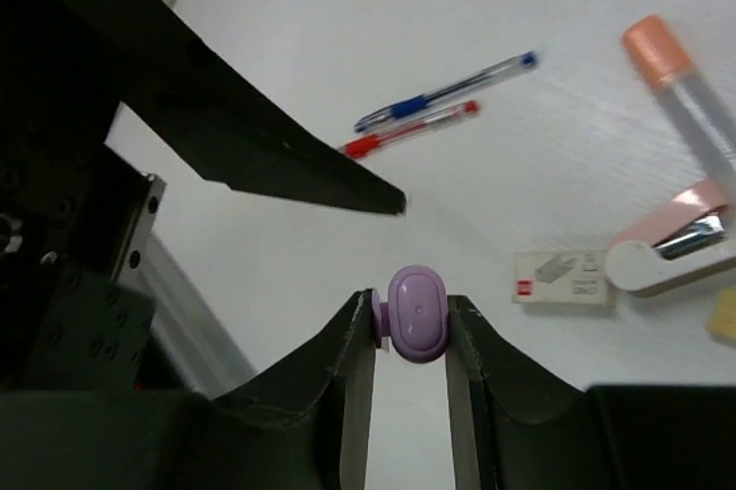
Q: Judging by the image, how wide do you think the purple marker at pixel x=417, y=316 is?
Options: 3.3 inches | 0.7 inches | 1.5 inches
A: 0.7 inches
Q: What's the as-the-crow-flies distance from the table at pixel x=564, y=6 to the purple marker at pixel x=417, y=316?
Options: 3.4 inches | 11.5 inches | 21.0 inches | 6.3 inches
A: 11.5 inches
